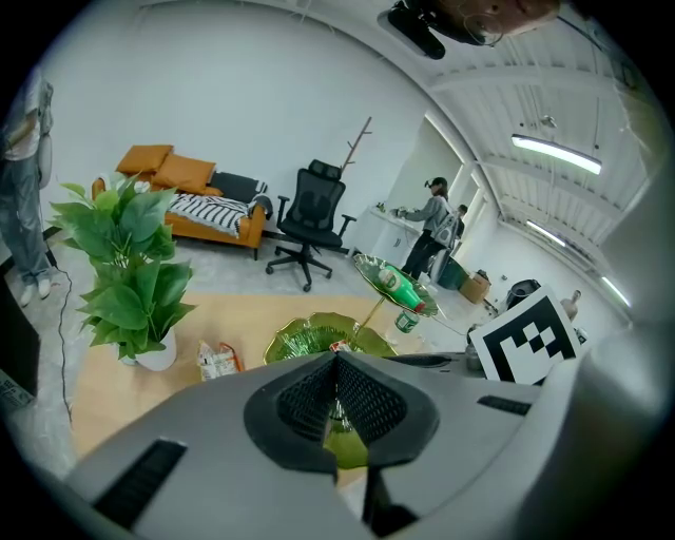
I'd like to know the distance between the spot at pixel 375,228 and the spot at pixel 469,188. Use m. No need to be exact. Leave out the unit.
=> 3.0
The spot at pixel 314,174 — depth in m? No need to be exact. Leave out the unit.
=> 1.5
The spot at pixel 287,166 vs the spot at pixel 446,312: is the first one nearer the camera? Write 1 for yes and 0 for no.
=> 1
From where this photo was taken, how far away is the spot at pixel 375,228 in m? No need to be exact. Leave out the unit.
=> 2.0
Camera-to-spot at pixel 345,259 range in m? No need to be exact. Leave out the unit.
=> 2.3
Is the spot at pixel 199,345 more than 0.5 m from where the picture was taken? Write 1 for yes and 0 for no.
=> 0
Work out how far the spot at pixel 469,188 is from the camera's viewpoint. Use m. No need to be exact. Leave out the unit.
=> 2.8
